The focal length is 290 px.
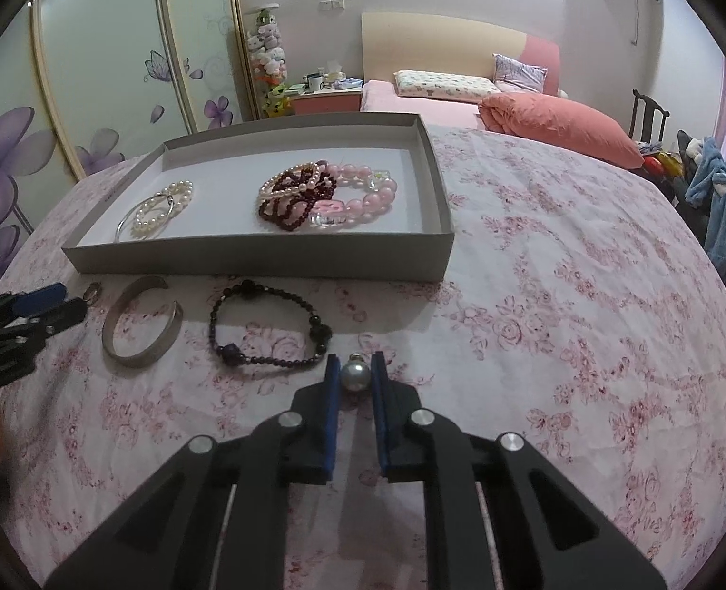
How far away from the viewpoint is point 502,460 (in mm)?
58

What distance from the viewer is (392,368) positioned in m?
0.131

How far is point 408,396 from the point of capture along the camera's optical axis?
8.8cm

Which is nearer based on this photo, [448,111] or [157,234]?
[157,234]

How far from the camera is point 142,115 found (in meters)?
0.847

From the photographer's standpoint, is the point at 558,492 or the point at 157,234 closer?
the point at 558,492

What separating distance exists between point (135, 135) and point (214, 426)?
1.404 metres

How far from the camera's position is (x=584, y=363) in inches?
4.83

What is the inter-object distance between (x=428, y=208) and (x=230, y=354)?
6.17 inches

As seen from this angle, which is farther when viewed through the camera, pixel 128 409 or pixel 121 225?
pixel 121 225

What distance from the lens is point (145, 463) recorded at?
9.6 cm

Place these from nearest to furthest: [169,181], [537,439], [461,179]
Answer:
[537,439]
[461,179]
[169,181]

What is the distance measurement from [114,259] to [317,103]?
190.0 centimetres

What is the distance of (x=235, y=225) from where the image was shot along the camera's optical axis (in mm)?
202

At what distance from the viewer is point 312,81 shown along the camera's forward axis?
156.2 cm

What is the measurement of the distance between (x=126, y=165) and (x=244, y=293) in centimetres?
47.1

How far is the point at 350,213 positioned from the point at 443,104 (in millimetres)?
1562

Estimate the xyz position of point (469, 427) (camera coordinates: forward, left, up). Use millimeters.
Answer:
(111, -46, -57)

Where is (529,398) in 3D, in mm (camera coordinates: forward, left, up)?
(116, -79, -49)

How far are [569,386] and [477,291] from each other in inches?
2.96

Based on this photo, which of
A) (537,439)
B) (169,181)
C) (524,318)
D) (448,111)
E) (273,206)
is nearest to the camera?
(537,439)

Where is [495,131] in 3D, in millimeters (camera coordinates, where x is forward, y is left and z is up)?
(1051, -591, 719)

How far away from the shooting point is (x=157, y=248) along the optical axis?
149 mm
